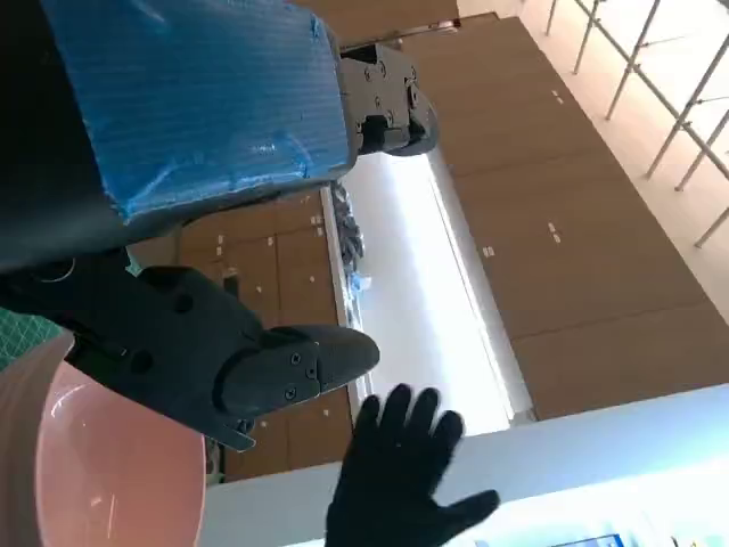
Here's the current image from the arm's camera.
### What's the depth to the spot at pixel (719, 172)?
2623 mm.

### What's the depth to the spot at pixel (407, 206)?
2684 mm.

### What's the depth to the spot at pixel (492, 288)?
2141 mm.

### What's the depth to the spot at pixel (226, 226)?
2407 mm.

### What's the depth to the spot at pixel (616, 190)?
2307 mm.

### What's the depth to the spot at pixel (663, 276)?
2030 mm.

